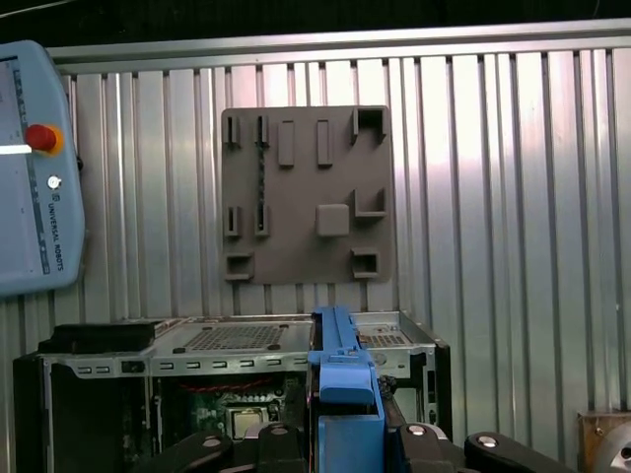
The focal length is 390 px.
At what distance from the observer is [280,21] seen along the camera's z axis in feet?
4.293

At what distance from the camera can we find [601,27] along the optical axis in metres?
0.480

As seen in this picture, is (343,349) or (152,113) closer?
(343,349)

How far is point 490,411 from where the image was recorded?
1.584ft

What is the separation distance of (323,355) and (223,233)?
0.345m

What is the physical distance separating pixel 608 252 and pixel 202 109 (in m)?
0.537

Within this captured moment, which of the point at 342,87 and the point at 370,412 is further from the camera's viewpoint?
the point at 342,87

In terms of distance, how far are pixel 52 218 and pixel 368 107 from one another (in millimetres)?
388

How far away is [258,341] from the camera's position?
0.353 m

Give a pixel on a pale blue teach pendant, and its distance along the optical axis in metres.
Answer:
(35, 168), 0.453 metres

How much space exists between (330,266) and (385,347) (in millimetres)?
171

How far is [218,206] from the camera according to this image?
1.592 ft

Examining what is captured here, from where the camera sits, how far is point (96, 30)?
131.0cm

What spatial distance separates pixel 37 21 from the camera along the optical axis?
120.3 centimetres

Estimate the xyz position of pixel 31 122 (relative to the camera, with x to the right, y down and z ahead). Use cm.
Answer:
(-33.4, -13.9, 45.2)

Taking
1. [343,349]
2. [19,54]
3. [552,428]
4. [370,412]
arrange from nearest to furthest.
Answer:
[370,412] → [343,349] → [19,54] → [552,428]

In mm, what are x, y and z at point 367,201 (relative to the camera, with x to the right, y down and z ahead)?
(63, -48, 474)

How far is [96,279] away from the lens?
0.489m
